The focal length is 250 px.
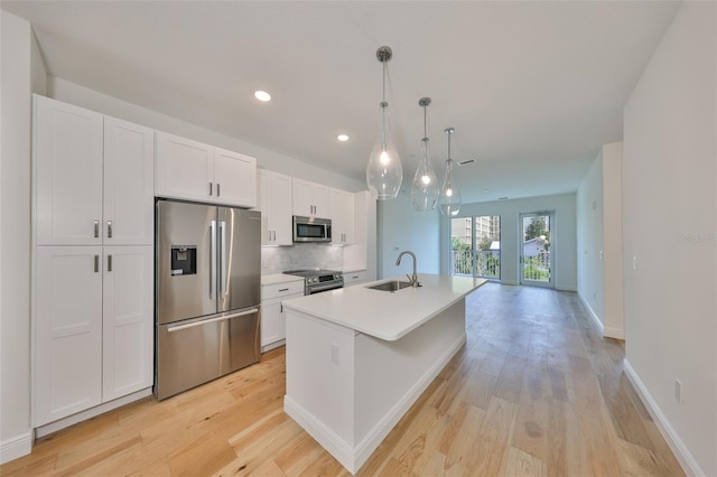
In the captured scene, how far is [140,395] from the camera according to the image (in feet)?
6.87

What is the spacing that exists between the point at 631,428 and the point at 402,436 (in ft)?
5.17

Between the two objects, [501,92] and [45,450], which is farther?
[501,92]

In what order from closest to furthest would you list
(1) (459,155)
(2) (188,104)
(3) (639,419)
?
(3) (639,419) < (2) (188,104) < (1) (459,155)

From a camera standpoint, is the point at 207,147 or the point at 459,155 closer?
the point at 207,147

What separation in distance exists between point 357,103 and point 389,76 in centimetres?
46

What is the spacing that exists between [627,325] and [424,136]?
2827mm

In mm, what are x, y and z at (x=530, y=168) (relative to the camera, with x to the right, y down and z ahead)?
(3047, -1240, 4465)

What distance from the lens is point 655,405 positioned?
1799 millimetres

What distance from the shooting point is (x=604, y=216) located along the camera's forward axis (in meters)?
3.42

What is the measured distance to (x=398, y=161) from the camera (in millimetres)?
2100

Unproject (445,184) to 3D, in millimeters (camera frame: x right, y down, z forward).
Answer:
(1038, -650, 3014)

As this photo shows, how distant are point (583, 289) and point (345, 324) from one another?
639 cm

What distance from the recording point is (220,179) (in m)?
2.57

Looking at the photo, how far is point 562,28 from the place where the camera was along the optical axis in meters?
1.56

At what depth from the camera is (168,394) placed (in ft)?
6.95

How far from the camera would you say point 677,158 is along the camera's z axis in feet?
5.00

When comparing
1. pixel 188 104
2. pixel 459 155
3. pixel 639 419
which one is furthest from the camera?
pixel 459 155

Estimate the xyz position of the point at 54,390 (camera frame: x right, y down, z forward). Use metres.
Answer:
(-2.04, 1.02, 1.69)

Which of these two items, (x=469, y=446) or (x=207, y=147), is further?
(x=207, y=147)

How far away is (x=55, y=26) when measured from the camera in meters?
1.58

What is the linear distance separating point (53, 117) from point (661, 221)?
164 inches

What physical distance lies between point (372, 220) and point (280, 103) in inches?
105
